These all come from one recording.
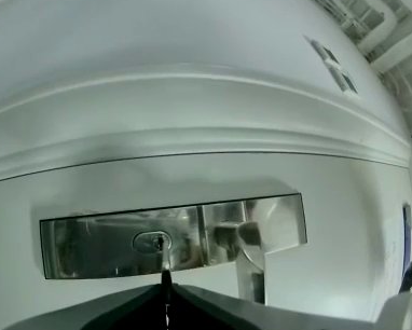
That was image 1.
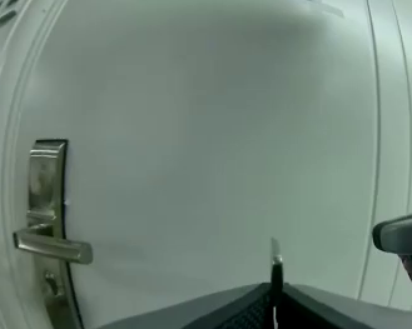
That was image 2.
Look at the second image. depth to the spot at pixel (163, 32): 26.1 centimeters
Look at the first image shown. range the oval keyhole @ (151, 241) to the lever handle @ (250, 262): 9.5 centimeters
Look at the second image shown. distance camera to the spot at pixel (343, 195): 20.2 centimeters
